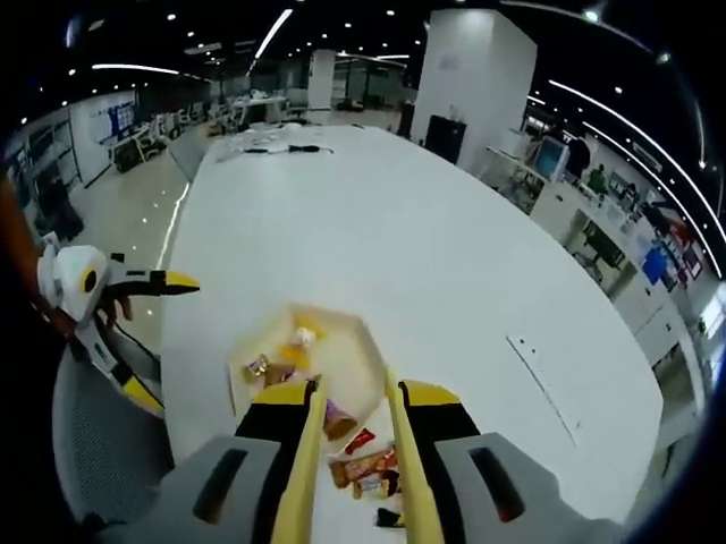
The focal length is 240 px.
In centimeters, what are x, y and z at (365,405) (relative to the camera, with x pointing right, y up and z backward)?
(0.9, -16.4, -27.6)

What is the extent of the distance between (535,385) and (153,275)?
60.2 centimetres

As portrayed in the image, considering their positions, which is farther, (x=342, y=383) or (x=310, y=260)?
(x=310, y=260)

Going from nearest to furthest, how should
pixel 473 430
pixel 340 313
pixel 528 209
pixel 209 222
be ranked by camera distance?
pixel 473 430, pixel 340 313, pixel 209 222, pixel 528 209

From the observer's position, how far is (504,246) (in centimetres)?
58.9

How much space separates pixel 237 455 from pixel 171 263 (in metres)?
0.533

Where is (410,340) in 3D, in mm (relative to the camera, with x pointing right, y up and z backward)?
(81, -100, -361)

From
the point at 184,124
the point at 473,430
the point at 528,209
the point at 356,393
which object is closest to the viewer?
the point at 473,430

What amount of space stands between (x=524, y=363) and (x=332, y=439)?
35.1 centimetres

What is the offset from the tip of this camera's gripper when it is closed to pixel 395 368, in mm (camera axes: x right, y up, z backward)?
(42, -78, -199)

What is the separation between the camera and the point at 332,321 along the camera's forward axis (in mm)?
349

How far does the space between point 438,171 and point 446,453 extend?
1075 millimetres

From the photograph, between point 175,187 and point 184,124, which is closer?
point 175,187

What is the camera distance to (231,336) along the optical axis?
32.9 cm

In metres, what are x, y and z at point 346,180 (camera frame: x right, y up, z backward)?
(-0.040, 0.318, -0.746)

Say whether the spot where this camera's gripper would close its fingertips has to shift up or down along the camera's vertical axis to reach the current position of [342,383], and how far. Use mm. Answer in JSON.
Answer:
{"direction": "down", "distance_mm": 87}

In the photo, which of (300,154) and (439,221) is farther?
(300,154)

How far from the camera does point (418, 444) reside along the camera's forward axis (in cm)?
6.0

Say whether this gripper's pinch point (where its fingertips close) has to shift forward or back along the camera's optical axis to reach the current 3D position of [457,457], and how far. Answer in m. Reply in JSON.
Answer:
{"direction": "back", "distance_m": 0.078}

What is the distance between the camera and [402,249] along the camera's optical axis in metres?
0.516

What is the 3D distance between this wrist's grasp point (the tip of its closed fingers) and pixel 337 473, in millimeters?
199

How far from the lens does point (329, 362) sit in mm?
318

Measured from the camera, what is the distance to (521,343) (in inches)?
14.50

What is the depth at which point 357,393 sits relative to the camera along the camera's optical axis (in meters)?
0.289

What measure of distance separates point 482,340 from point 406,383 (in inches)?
13.49

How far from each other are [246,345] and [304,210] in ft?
1.293

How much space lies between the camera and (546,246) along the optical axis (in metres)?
0.637
